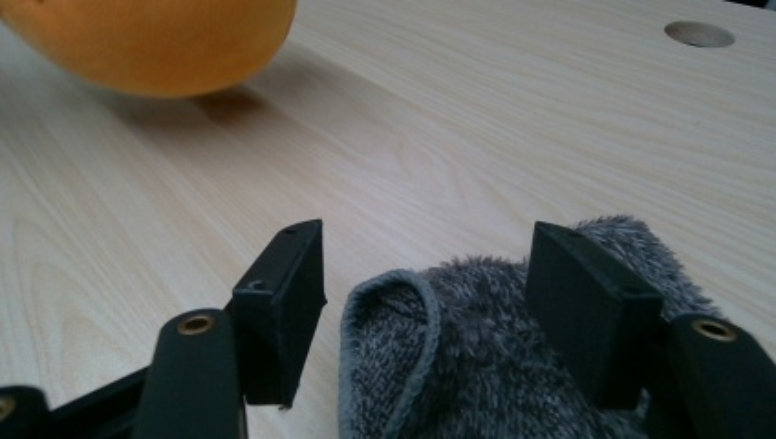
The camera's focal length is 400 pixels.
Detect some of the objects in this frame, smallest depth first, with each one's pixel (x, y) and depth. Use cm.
1. gray towel: [454, 348], 12.4 cm
2. orange round object: [160, 48], 20.9 cm

